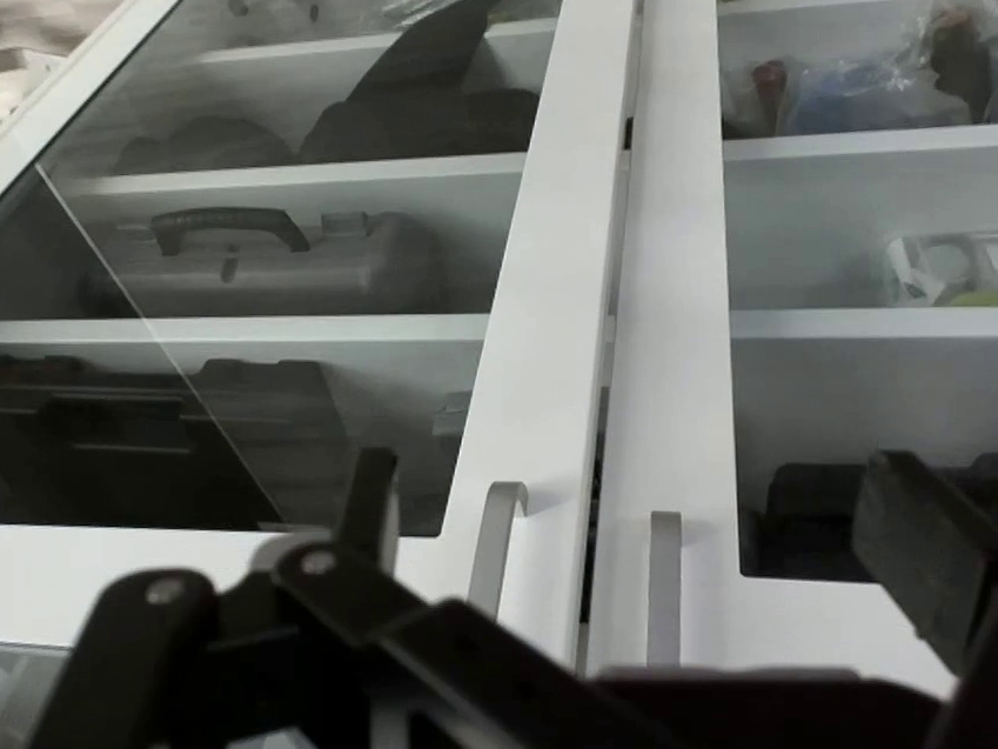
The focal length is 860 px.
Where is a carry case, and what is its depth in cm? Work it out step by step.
Pixel: (247, 269)
Edge pixels: (106, 261), (440, 261)
Size in the image = 440 - 106 = 334 px
Physical size ~ 31.0 cm
Distance = focal length * physical size / size in the image = 860 * 31.0 / 334 = 79.8 cm
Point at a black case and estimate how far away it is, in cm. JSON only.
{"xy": [121, 452], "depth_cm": 66.6}
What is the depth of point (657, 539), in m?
0.366
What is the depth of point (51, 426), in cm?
65.6
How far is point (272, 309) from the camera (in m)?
0.726
